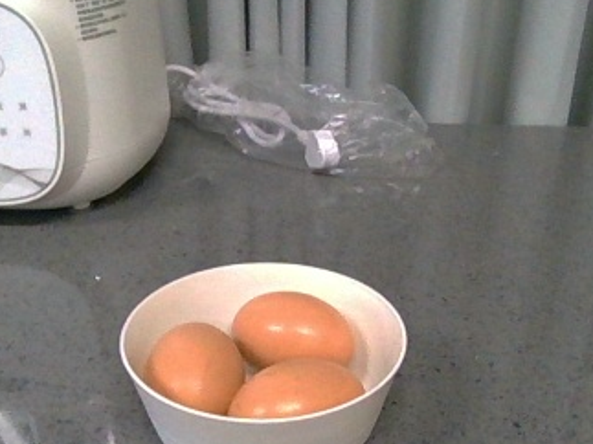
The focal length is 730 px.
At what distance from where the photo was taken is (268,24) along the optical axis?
2.303 feet

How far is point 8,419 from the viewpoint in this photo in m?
0.32

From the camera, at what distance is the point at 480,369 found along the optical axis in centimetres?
35.9

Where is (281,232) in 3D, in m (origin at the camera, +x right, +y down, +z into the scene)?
(-0.010, 0.008, 0.506)

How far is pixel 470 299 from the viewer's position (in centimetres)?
42.3

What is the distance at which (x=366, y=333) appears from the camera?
33.1cm

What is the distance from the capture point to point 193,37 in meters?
0.73

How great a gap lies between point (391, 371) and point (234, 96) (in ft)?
1.51

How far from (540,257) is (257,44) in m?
0.36

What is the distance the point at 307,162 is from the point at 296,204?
0.238ft

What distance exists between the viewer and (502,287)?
437 millimetres

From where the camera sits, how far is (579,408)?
333mm

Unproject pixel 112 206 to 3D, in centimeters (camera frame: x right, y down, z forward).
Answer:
(-13.6, -1.1, 54.3)

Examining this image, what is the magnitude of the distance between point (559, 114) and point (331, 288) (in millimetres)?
481

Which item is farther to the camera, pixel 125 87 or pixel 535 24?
pixel 535 24

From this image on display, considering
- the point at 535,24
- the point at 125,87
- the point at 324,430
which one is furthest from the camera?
the point at 535,24

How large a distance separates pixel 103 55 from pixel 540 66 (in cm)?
43.2

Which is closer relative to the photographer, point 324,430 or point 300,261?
point 324,430

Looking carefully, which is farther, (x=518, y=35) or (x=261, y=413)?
(x=518, y=35)

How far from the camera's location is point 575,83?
2.440ft

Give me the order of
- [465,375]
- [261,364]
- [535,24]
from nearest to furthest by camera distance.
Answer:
[261,364] → [465,375] → [535,24]

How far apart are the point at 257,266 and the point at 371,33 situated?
403 mm

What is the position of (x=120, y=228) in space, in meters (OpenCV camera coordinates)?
(-0.123, 0.005, 0.509)
